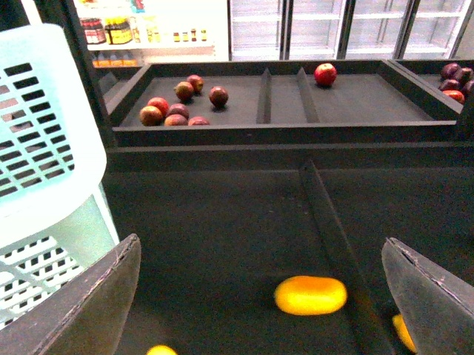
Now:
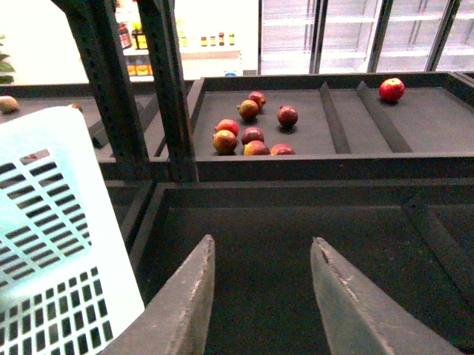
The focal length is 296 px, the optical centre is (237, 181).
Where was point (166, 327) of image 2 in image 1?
on the gripper
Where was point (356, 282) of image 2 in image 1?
on the gripper
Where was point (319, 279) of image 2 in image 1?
on the gripper
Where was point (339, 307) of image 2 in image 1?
on the gripper
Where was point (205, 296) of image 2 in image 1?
on the gripper
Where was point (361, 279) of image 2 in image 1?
on the gripper
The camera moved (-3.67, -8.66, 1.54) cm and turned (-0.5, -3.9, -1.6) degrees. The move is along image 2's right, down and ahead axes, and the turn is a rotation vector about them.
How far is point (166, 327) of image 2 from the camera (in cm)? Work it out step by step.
Match in image 1: it moves with the camera, so can't triangulate
Depth by eye: about 6.1 cm
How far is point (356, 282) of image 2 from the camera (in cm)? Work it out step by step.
Match in image 1: it moves with the camera, so can't triangulate
Depth by eye: about 7.4 cm
